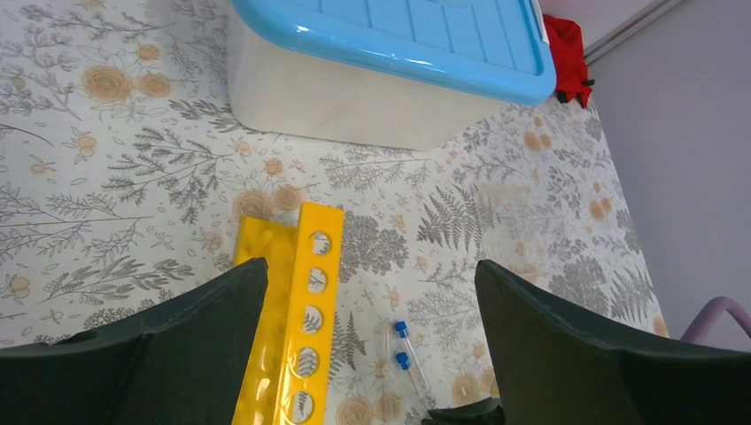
Prompt: Please estimate the fingertips' distance from the lid @ (468,46). Give it in meters. No need to be exact.
Response: 0.28

